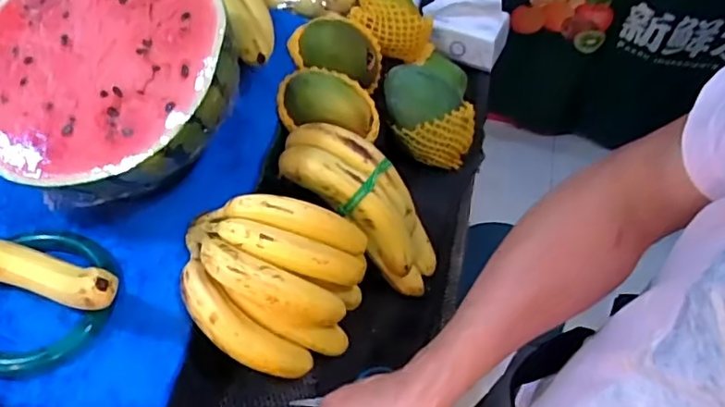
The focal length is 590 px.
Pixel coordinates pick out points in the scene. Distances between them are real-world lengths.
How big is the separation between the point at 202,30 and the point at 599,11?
1449mm

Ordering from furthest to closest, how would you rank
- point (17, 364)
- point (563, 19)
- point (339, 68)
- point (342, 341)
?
point (563, 19) → point (339, 68) → point (342, 341) → point (17, 364)

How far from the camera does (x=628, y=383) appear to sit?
1.227 feet

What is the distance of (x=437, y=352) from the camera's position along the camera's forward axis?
445 millimetres

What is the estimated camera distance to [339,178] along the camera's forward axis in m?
0.644

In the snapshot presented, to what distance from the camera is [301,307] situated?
54.6 centimetres

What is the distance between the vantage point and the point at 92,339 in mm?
516

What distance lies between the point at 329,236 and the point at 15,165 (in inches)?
11.50

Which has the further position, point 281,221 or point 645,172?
point 281,221

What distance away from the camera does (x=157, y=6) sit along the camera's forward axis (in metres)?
0.587

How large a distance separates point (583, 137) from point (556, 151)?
0.349 ft

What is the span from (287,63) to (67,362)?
1.517 feet

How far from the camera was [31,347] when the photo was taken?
50.9 centimetres

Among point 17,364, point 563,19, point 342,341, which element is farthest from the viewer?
point 563,19

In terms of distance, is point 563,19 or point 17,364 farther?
point 563,19

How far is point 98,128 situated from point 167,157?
66 mm

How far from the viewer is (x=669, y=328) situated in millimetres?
350

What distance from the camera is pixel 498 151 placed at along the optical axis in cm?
196.2

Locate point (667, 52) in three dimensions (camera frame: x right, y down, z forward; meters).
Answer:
(0.907, -0.450, 1.752)

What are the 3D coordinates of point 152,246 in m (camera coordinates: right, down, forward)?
(-0.209, 0.043, 0.585)

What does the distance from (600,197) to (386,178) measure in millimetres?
280

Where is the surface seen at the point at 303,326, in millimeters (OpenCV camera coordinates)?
(-57, 120, 573)

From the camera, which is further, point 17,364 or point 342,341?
point 342,341
